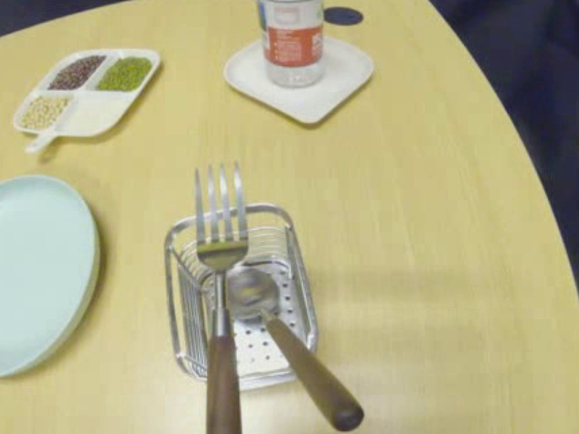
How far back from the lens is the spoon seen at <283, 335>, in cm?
21.3 centimeters
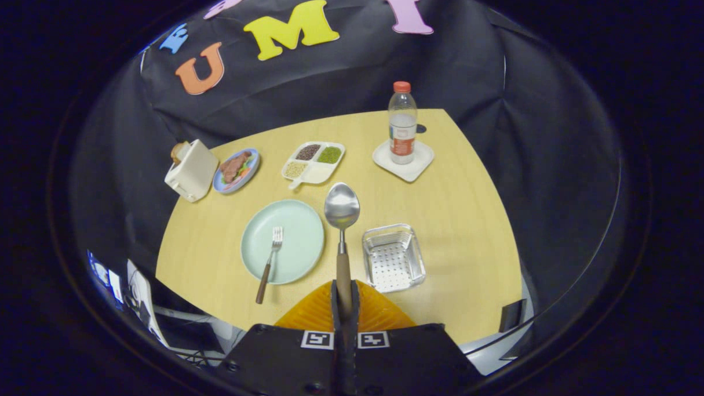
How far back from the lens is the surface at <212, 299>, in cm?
29.5 centimeters
